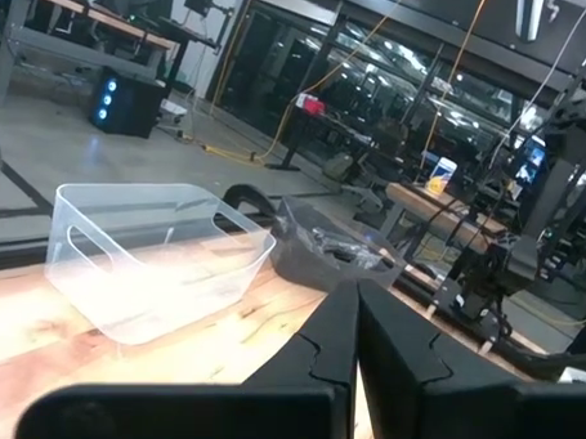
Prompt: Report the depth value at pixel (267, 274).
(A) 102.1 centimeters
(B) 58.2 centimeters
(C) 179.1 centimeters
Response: (B)

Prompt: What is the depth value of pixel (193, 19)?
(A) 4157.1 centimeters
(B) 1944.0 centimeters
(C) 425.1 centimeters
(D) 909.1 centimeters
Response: (C)

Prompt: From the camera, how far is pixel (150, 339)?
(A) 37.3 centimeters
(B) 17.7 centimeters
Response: (A)

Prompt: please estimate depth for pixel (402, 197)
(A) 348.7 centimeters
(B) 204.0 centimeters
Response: (B)

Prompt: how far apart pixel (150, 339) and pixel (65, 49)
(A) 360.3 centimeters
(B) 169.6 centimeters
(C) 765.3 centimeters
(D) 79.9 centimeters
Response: (A)

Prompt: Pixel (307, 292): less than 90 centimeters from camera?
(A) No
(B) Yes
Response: (B)

